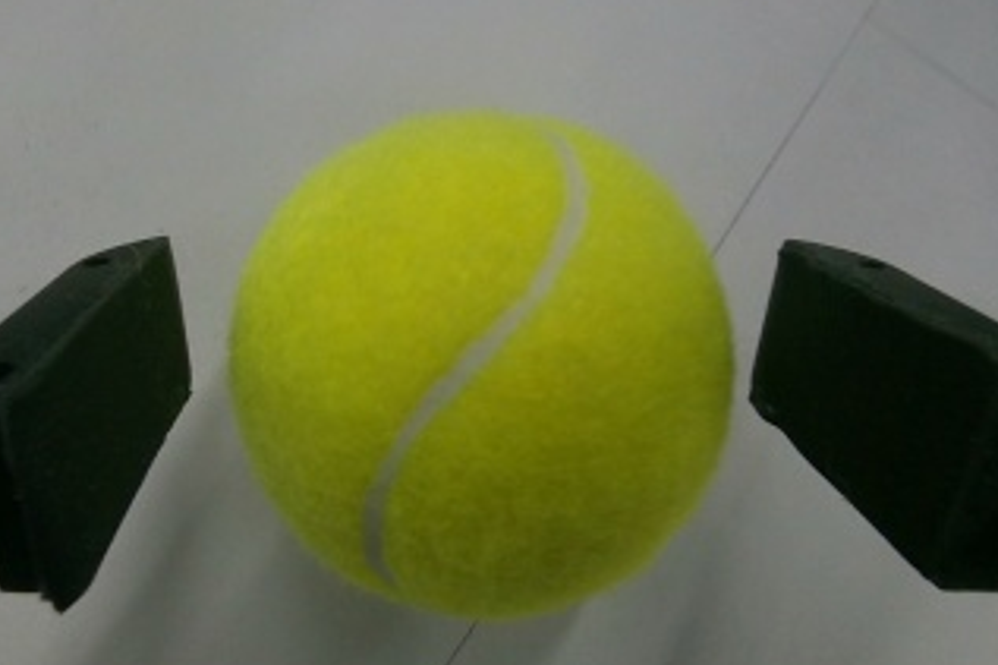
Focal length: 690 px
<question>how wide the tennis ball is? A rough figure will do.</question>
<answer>6 cm.</answer>
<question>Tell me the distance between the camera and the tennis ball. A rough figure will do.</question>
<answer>6 cm.</answer>
